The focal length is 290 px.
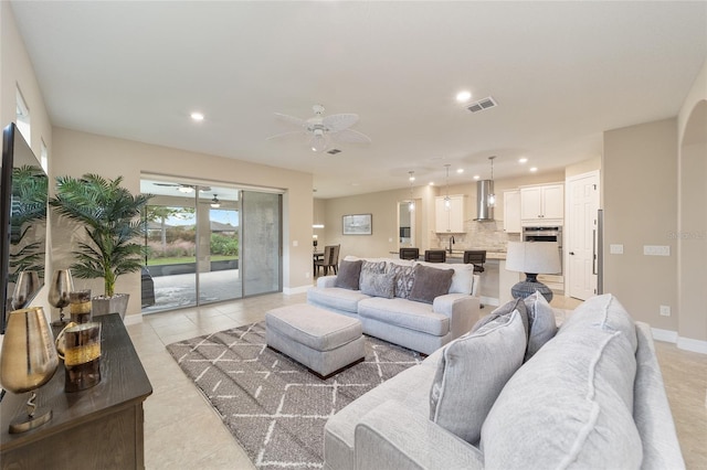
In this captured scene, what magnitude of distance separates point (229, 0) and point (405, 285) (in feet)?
10.5

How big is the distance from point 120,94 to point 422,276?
382cm

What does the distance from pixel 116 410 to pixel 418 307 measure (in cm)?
277

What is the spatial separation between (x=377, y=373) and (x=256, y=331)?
6.26 ft

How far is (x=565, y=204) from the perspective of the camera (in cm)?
618

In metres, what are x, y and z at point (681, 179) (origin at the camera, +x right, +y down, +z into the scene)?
(3.80, -0.65, 3.35)

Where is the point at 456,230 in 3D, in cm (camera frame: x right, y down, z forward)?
(291, -14, 813)

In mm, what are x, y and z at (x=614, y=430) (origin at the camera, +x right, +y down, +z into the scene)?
(534, 401, 591)

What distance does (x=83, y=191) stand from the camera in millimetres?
3422

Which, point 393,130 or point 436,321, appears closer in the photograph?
point 436,321

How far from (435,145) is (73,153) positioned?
513 centimetres

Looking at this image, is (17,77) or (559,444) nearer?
(559,444)

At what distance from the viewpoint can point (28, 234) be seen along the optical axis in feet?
5.72

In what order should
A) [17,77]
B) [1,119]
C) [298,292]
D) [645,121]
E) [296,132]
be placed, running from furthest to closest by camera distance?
[298,292] → [645,121] → [296,132] → [17,77] → [1,119]

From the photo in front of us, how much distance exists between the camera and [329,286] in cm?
446

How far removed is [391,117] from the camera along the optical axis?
3488 mm

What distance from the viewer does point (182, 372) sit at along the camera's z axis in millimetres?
2801

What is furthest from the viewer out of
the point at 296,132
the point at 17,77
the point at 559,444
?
the point at 296,132

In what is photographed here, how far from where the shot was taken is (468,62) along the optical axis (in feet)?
7.75

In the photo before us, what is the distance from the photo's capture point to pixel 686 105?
3.00m

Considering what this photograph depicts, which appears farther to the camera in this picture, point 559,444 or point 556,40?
point 556,40

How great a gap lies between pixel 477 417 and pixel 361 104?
117 inches

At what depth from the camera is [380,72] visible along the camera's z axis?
2502 millimetres
